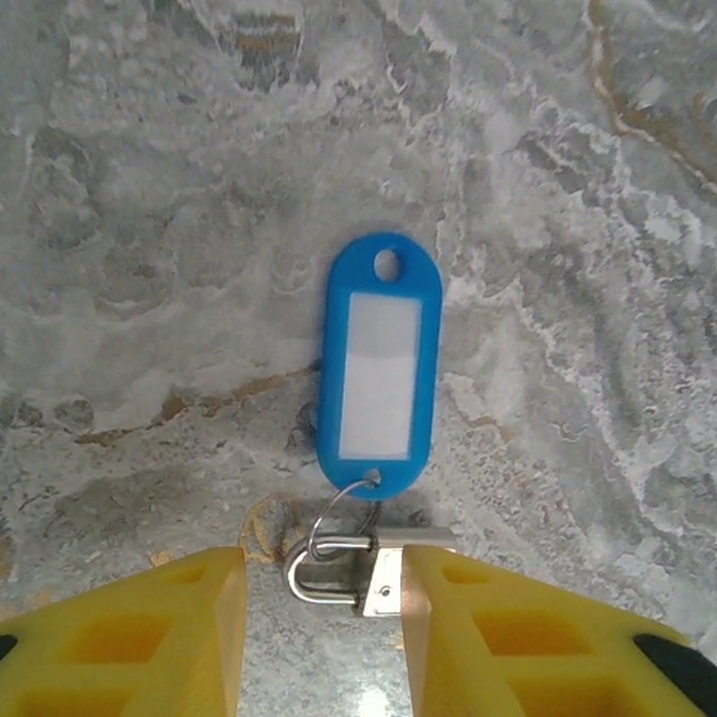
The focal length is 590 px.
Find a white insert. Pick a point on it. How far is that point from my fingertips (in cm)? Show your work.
Where the fingertips would meet: at (321, 580), depth ≈ 9.3 cm
White insert: at (384, 321), depth ≈ 11.0 cm
Ahead = object depth - fingertip depth = 11.0 - 9.3 = 1.7 cm
Right of the fingertips ≈ 1.2 cm
Down from the fingertips ≈ -4.2 cm
Distance = √(ahead² + right² + down²) = √(1.7² + 1.2² + (-4.2)²) = 4.7 cm
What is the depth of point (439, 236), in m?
0.113
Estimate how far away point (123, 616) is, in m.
0.071
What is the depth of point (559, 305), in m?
0.124
